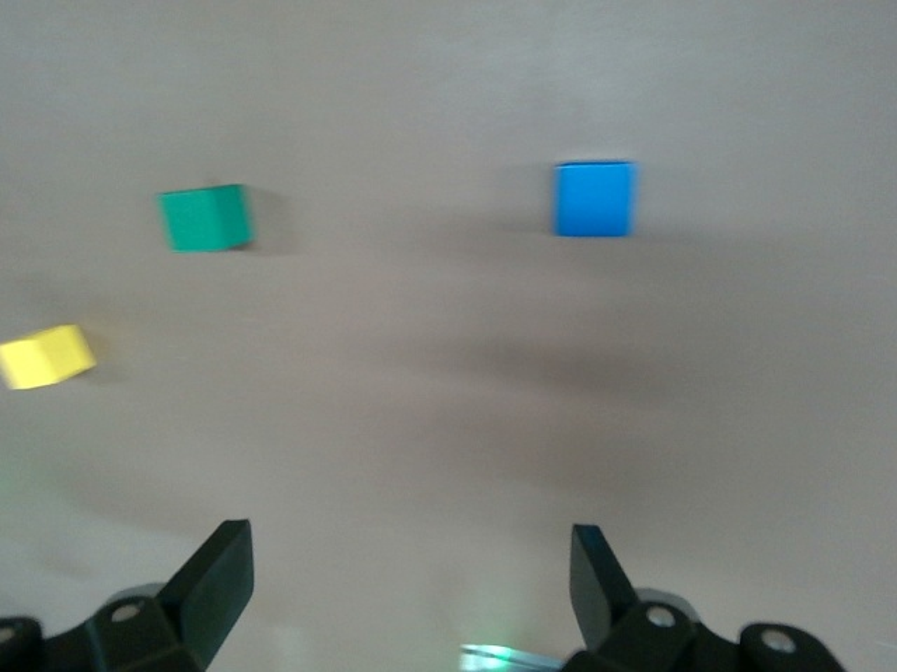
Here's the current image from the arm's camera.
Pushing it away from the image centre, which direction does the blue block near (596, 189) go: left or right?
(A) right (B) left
A
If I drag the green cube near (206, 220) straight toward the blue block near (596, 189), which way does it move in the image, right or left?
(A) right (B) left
A
